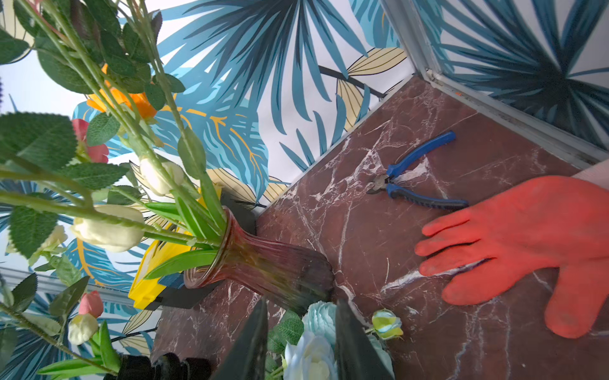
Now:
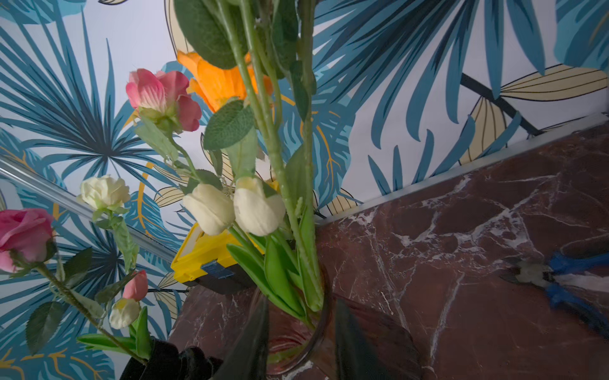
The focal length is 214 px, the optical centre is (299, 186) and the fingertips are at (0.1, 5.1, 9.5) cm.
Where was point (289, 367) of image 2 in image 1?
[203, 276]
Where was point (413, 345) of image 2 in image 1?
[324, 259]
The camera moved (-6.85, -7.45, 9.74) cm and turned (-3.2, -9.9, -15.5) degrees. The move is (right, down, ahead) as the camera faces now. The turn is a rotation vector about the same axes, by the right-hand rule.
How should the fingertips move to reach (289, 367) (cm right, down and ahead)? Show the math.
Match in image 1: (203, 276)
Lens distortion: small
Without the rotation = (203, 276) rotated by (3.2, 9.9, 15.5) degrees = (229, 235)
Parallax in y = 235 - 367 = -132 px
Pixels from centre = 235 - 186 = 49 px
Depth = (focal length * move down - pixels from centre * move ahead) / parallax = (214 * (-7.45) - 49 * 9.74) / (-132) = (-1594.3 - 477.26) / (-132) = -2071.56 / (-132) = 15.7 cm
Right of the camera ≈ -0.7 cm
Down from the camera ≈ 12.4 cm
Offset = (right, down, depth) - fingertips = (-0.7, 12.4, 15.7) - (0.1, 5.1, 9.5) = (-0.8, 7.3, 6.2) cm
Is that point where the fingertips would close? no
